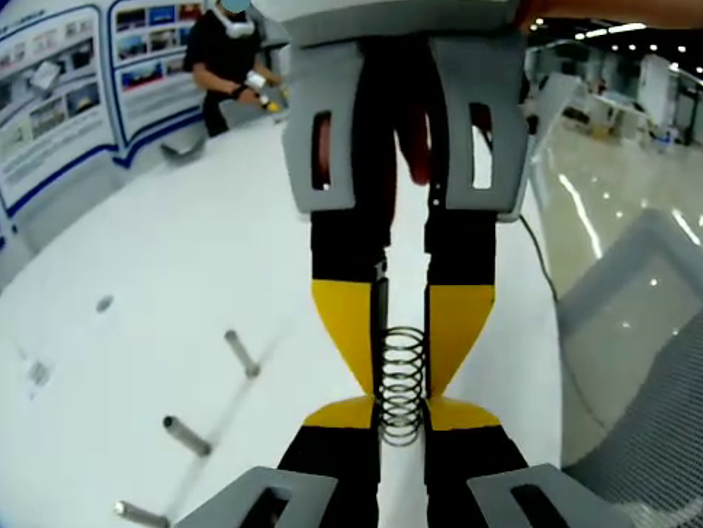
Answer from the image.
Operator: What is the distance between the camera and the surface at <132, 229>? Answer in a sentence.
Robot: From where the picture was taken, the surface at <132, 229> is about 557 millimetres away.
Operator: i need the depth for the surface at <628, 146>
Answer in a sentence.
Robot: The estimated depth of the surface at <628, 146> from the camera is 3596 millimetres.
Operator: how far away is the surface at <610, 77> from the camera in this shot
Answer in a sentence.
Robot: The camera's distance to the surface at <610, 77> comes out to 3402 millimetres.
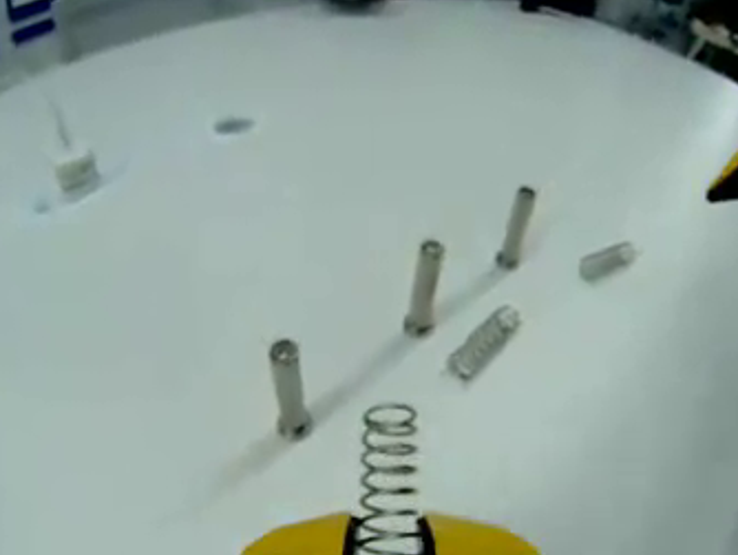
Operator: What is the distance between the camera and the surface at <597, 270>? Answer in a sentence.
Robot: From where the picture was taken, the surface at <597, 270> is about 305 millimetres away.
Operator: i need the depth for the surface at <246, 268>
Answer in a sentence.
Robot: The estimated depth of the surface at <246, 268> from the camera is 296 millimetres.
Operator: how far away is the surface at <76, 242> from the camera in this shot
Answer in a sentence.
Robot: The camera's distance to the surface at <76, 242> comes out to 309 millimetres.
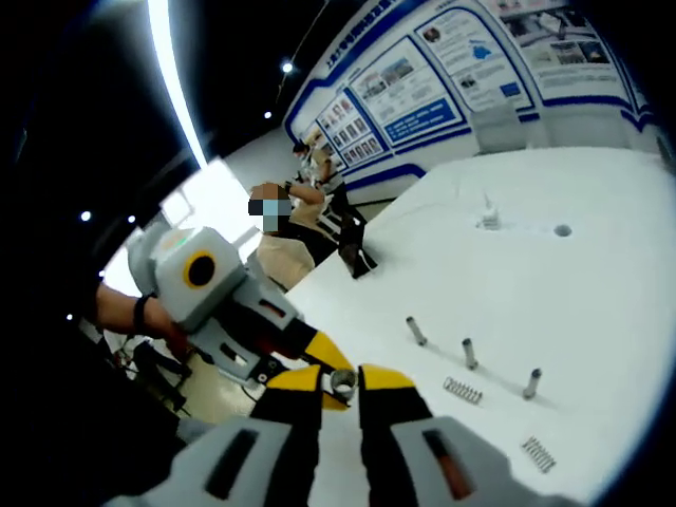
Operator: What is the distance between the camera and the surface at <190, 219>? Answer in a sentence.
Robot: From where the picture was taken, the surface at <190, 219> is about 3620 millimetres away.
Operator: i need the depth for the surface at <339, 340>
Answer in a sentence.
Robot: The estimated depth of the surface at <339, 340> from the camera is 413 millimetres.
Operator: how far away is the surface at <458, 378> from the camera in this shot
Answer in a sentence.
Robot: The camera's distance to the surface at <458, 378> comes out to 222 millimetres.
